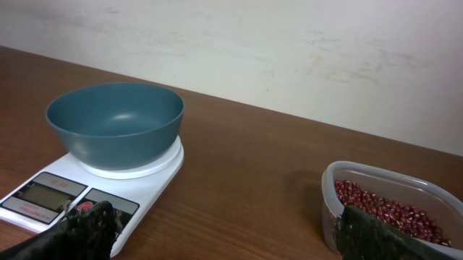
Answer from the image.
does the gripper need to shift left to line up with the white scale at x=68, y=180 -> yes
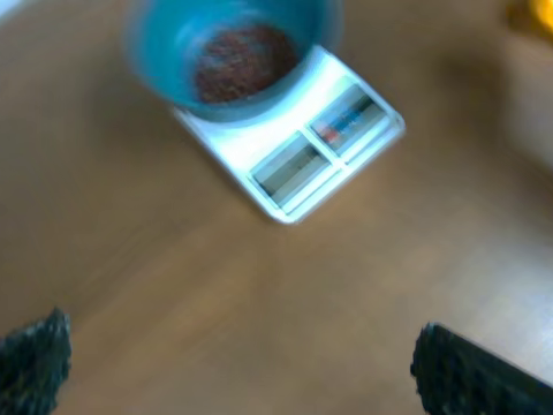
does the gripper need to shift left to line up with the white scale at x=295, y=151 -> no
